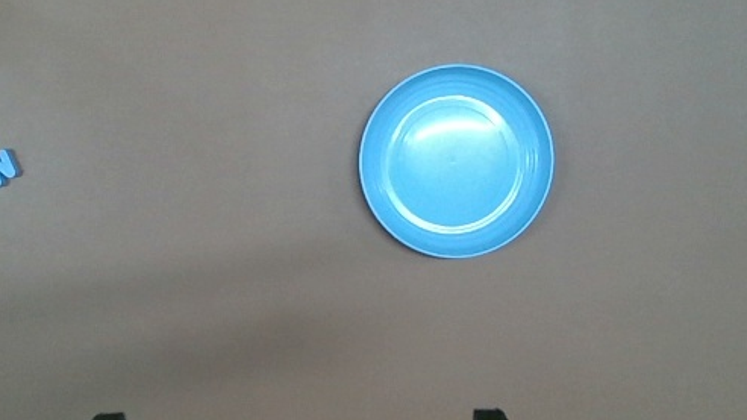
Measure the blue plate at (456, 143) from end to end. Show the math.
True span: about 19.8 cm
Opposite edges: (359, 161), (553, 161)
Apparent span = 553 - 359 = 194 px
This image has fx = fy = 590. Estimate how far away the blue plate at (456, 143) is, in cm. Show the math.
Depth = focal length * true span / apparent span = 590 * 19.8 / 194 = 60.2 cm
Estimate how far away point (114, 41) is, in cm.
62.4
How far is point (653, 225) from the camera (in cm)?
62.0
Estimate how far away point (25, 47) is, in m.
0.627
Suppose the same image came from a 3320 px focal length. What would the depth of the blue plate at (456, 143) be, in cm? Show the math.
Depth = focal length * true span / apparent span = 3320 * 19.8 / 194 = 338.8 cm
